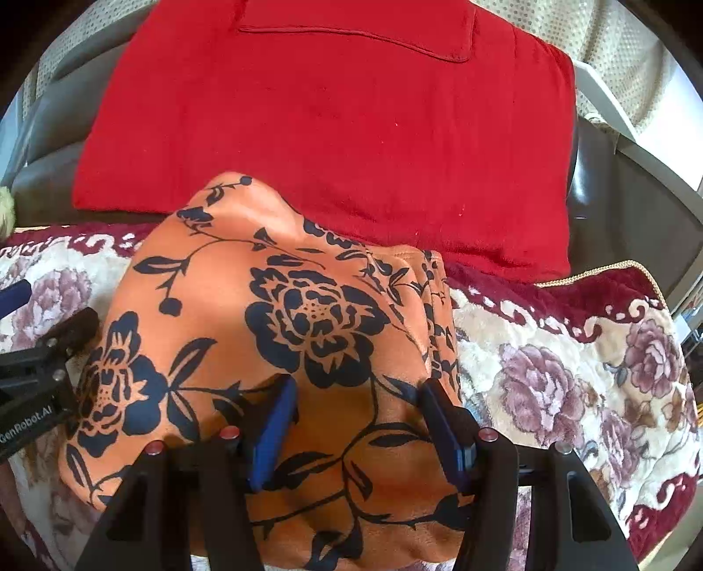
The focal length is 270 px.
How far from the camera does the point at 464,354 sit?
0.240m

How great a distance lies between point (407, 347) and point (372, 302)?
3.5cm

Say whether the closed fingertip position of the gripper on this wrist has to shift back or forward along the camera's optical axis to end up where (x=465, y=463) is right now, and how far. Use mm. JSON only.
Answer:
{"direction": "back", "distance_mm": 61}

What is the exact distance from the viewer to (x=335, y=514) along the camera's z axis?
0.082 meters

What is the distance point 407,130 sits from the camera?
311mm

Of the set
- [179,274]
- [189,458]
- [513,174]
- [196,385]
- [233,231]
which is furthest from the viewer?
[513,174]

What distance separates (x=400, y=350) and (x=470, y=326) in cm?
16.0

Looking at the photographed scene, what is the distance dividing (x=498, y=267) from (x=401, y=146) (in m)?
0.232

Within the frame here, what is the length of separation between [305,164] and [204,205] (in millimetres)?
164

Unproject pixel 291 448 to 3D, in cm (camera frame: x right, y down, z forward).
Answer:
(-2.7, 5.8, 9.8)

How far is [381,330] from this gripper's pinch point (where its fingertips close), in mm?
33

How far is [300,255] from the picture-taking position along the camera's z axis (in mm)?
180

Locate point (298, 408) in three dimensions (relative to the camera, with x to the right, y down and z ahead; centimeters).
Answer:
(-2.5, 4.3, 10.9)

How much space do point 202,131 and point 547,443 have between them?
541 millimetres

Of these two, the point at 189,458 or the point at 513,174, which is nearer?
the point at 189,458

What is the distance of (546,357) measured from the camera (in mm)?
268

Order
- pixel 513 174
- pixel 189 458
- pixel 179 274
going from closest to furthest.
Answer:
pixel 189 458 → pixel 179 274 → pixel 513 174

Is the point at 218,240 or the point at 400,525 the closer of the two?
the point at 400,525

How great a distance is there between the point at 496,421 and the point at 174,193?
456 mm

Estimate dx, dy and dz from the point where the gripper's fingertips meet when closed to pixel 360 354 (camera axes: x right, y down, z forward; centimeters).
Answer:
(0.1, -1.3, 0.5)

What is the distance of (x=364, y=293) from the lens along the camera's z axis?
6.58 inches

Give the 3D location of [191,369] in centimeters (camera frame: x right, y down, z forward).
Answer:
(-7.1, 2.7, 9.9)

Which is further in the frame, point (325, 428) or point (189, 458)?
point (325, 428)

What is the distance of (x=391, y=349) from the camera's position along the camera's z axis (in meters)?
0.142

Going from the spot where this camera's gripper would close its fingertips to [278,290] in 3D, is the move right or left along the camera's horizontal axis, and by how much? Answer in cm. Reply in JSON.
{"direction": "left", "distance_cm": 4.3}

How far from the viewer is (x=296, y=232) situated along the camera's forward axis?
211mm

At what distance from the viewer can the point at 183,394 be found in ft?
0.300
